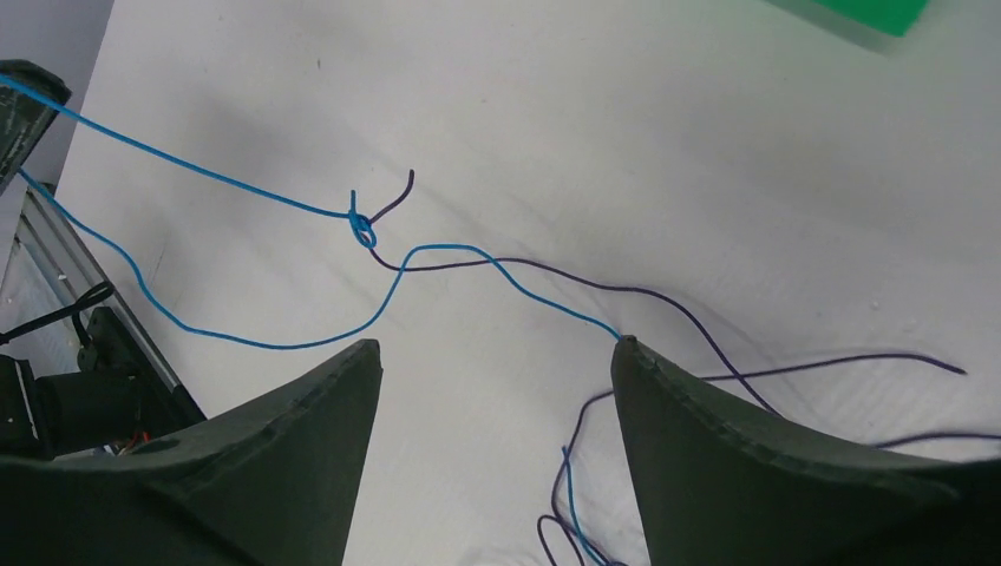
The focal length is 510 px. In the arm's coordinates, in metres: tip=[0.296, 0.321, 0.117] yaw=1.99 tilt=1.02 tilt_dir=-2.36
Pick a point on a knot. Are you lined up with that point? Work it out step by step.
Knot: pixel (359, 221)
Going straight down, the gripper lands at: (606, 333)
Gap right in the picture ≈ -0.154 m
Gap up in the picture ≈ 0.065 m
Picture right, in the arm's axes = (cos(yaw), sin(yaw)) = (cos(1.99), sin(1.99)) = (-0.407, 0.913)
Picture up, in the arm's axes = (-sin(yaw), cos(yaw)) = (-0.913, -0.407)
Move = gap right × picture right + gap up × picture up = -0.154 × (-0.407, 0.913) + 0.065 × (-0.913, -0.407) = (0.003, -0.167) m
Goal = tip + move = (0.296, 0.321) + (0.003, -0.167) = (0.299, 0.154) m
Distance to move = √(0.003² + (-0.167)²) = 0.167 m
Lined up (within 0.02 m)? 0.167 ≥ 0.02, so no
